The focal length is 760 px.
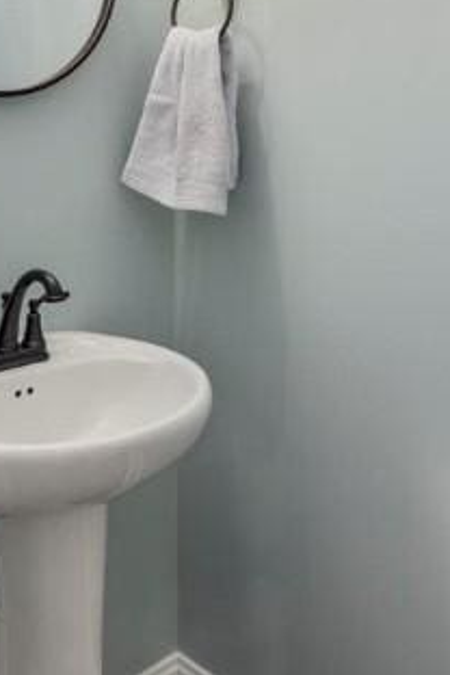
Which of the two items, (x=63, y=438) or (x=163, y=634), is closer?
(x=63, y=438)

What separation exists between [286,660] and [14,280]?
0.84 metres

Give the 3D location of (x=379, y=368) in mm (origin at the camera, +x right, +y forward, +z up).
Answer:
(247, 1290, -38)

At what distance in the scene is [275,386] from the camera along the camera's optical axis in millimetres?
1455

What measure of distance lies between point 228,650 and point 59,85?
1133 mm

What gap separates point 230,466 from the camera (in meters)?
1.57

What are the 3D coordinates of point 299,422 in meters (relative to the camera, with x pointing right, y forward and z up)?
(0.13, 1.43, -0.14)

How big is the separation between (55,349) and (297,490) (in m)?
0.50

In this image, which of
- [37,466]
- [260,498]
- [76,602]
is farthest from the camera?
[260,498]

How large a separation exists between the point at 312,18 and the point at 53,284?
2.06 ft

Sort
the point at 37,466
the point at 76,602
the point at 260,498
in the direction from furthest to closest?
1. the point at 260,498
2. the point at 76,602
3. the point at 37,466

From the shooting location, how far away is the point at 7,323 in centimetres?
123

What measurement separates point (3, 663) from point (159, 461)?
0.43 meters

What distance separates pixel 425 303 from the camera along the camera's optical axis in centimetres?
120

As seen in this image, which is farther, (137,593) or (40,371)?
(137,593)

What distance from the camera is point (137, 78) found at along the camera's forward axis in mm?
1403

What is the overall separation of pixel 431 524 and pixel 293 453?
0.27 m

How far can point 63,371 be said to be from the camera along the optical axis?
4.19 ft

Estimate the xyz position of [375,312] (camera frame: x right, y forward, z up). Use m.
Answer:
(0.24, 1.27, 0.05)

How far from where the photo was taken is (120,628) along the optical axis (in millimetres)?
1640

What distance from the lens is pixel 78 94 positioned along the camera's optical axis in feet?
4.32

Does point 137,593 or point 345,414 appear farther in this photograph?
point 137,593

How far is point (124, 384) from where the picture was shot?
132 cm
